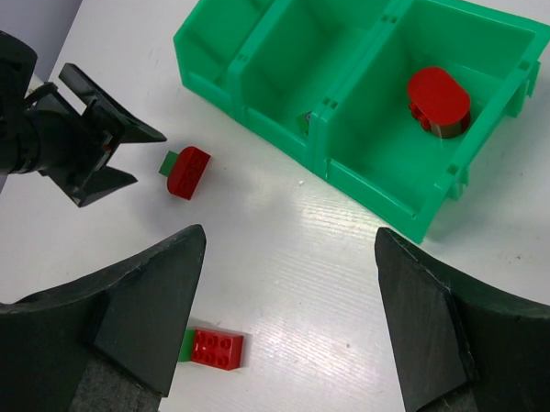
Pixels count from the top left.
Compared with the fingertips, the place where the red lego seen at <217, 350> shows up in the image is lower.
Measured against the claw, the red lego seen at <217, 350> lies left.
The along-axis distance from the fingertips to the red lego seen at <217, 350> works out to 2.4 cm.
